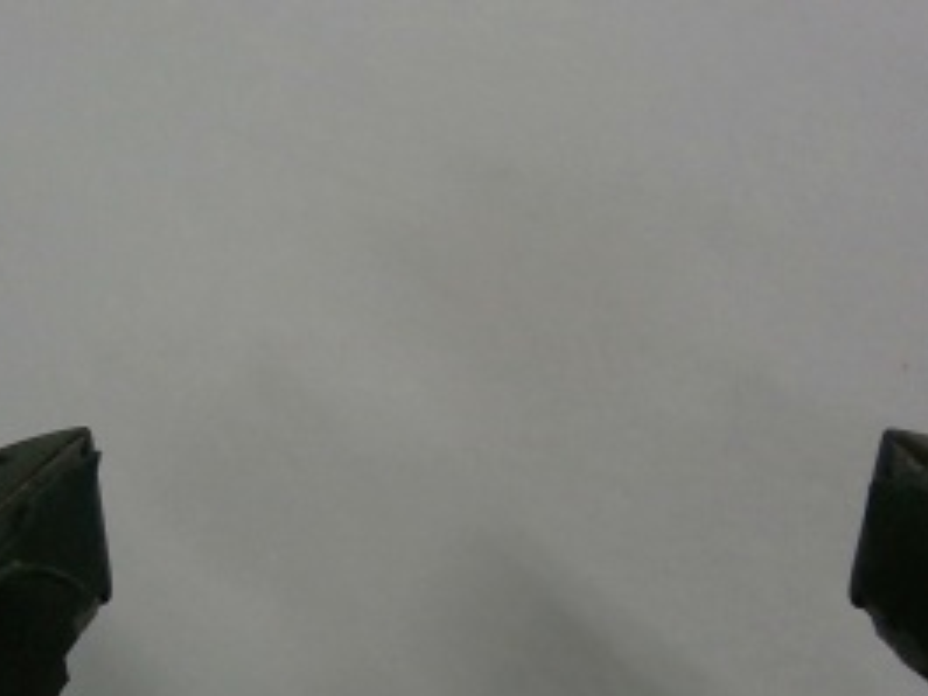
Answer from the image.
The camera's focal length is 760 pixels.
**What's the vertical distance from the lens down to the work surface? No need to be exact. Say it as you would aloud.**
Fifteen centimetres.

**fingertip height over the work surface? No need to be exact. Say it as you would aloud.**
Five centimetres.

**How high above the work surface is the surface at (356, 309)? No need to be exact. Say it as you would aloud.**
Zero centimetres.

